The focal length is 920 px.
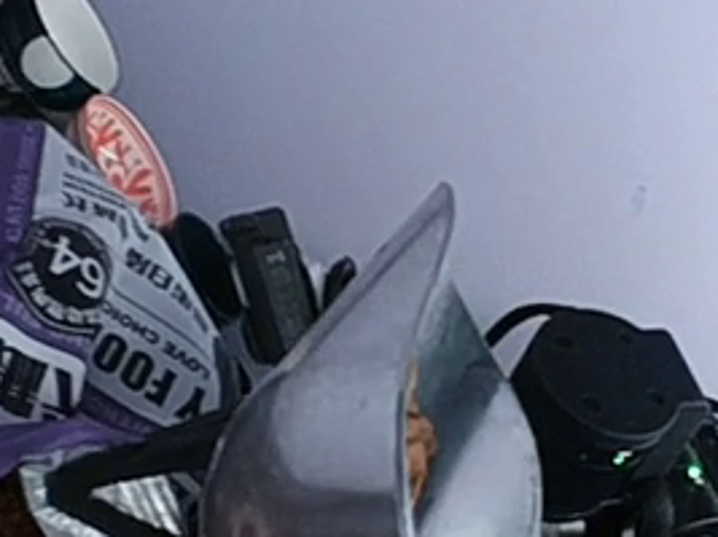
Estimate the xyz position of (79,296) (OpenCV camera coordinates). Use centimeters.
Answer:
(-11.9, 1.3, 38.2)

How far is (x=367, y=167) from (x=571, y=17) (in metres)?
0.233

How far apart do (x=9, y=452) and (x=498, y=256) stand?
0.597 m

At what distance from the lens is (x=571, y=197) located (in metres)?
0.807

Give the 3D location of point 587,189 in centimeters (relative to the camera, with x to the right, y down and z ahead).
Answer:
(20.3, -7.0, 80.3)

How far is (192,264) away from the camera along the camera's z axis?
62.2cm

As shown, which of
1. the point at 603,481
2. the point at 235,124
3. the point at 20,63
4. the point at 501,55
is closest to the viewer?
the point at 603,481

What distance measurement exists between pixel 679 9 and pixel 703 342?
30.2 cm

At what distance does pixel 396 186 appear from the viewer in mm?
844

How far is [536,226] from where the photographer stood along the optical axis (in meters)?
0.816

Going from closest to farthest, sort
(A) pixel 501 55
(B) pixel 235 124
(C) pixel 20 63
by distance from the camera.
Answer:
(C) pixel 20 63, (A) pixel 501 55, (B) pixel 235 124

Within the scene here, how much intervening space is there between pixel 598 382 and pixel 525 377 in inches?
1.02

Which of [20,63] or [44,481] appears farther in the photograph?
[20,63]

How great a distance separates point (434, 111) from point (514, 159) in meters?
0.086

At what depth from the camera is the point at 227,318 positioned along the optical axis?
57.2 centimetres

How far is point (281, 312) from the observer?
1.071ft

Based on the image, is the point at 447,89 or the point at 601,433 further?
the point at 447,89

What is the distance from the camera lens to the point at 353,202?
85.5 centimetres

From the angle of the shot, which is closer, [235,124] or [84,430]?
[84,430]

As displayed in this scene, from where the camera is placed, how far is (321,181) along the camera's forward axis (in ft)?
2.825

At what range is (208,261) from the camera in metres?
0.626

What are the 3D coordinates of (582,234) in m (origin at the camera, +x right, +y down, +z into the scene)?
(0.199, -0.029, 0.807)

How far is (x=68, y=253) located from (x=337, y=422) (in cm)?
30.9
